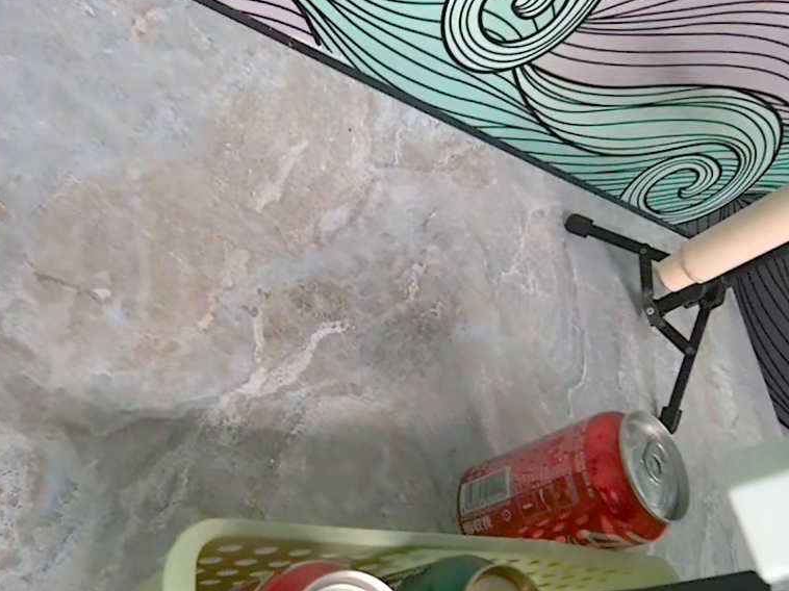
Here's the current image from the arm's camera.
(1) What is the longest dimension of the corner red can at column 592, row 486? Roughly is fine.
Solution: 0.12 m
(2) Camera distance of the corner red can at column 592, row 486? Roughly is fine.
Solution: 0.34 m
